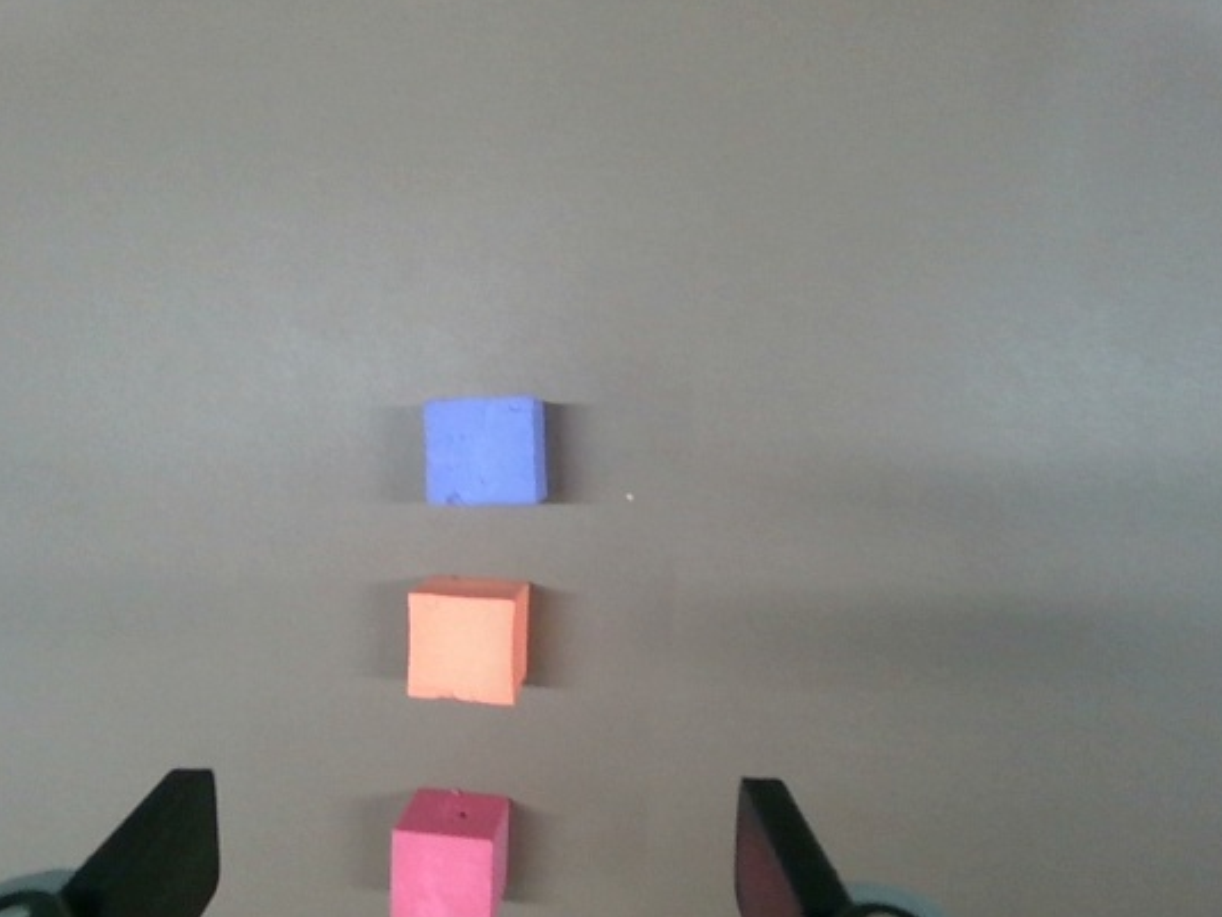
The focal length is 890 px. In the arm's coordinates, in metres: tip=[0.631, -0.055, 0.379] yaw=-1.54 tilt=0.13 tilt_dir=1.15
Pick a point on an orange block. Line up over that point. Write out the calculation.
Orange block: at (468, 621)
Going straight down, the gripper lands at: (589, 573)
Gap right in the picture ≈ -0.065 m
Gap up in the picture ≈ -0.019 m
Picture right, in the arm's axes = (cos(yaw), sin(yaw)) = (cos(-1.54), sin(-1.54)) = (0.031, -1.000)
Picture up, in the arm's axes = (-sin(yaw), cos(yaw)) = (1.000, 0.031)
Move = gap right × picture right + gap up × picture up = -0.065 × (0.031, -1.000) + (-0.019) × (1.000, 0.031) = (-0.021, 0.064) m
New position = tip + move = (0.631, -0.055) + (-0.021, 0.064) = (0.610, 0.009) m
Distance to move = √((-0.021)² + 0.064²) = 0.067 m
Lined up before the move (within 0.02 m)? 0.067 ≥ 0.02, so no
